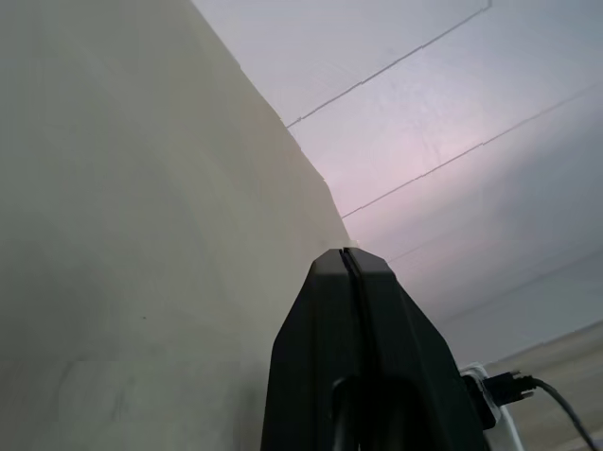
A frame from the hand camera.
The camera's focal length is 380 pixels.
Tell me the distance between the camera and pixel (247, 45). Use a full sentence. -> The distance from the camera to pixel (247, 45) is 68.9 cm.
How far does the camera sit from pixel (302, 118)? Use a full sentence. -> The range from the camera to pixel (302, 118) is 82.8 cm.
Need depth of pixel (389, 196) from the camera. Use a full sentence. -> The depth at pixel (389, 196) is 104.3 cm.
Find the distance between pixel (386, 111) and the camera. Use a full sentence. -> In this image, the depth of pixel (386, 111) is roughly 85.7 cm.
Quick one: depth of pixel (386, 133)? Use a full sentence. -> Pixel (386, 133) lies at roughly 90.3 cm from the camera.
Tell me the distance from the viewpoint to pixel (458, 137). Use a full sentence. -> Pixel (458, 137) lies at roughly 95.7 cm from the camera.
